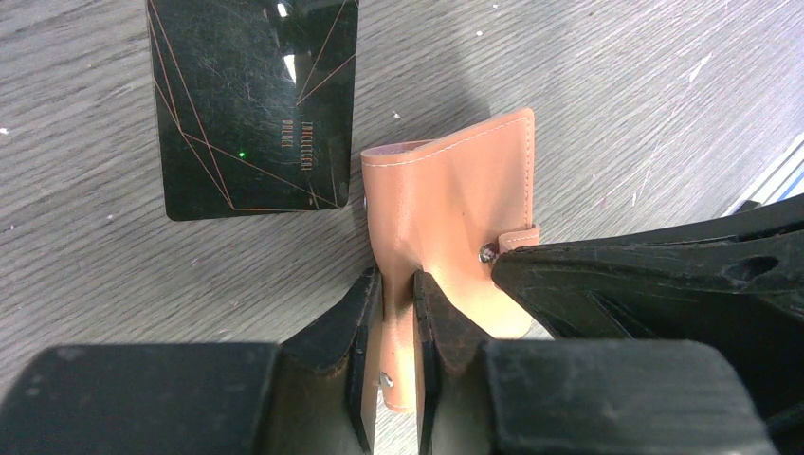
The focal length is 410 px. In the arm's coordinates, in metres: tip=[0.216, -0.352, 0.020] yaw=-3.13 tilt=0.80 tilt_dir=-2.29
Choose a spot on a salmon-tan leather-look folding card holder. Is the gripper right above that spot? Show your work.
Salmon-tan leather-look folding card holder: pixel (450, 184)
Going straight down, the gripper lands at: (393, 278)
Error right in the image ≈ 0.015 m
Error up in the image ≈ 0.035 m
Image right, in the arm's axes = (cos(yaw), sin(yaw)) = (cos(-3.13), sin(-3.13)) = (-1.000, -0.012)
Image up, in the arm's axes = (-sin(yaw), cos(yaw)) = (0.012, -1.000)
Move = error right × image right + error up × image up = 0.015 × (-1.000, -0.012) + 0.035 × (0.012, -1.000) = (-0.015, -0.035) m
Target = tip + move = (0.216, -0.352) + (-0.015, -0.035) = (0.201, -0.387) m
Length of the move = √((-0.015)² + (-0.035)²) = 0.038 m
Lined up (within 0.02 m)? 0.038 ≥ 0.02, so no
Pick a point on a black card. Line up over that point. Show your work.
Black card: pixel (252, 57)
Going straight down, the gripper lands at: (393, 278)
Error right in the image ≈ -0.041 m
Error up in the image ≈ 0.072 m
Image right, in the arm's axes = (cos(yaw), sin(yaw)) = (cos(-3.13), sin(-3.13)) = (-1.000, -0.012)
Image up, in the arm's axes = (-sin(yaw), cos(yaw)) = (0.012, -1.000)
Move = error right × image right + error up × image up = -0.041 × (-1.000, -0.012) + 0.072 × (0.012, -1.000) = (0.042, -0.072) m
Target = tip + move = (0.216, -0.352) + (0.042, -0.072) = (0.258, -0.424) m
Length of the move = √(0.042² + (-0.072)²) = 0.083 m
Lined up before the move (within 0.02 m)? 0.083 ≥ 0.02, so no
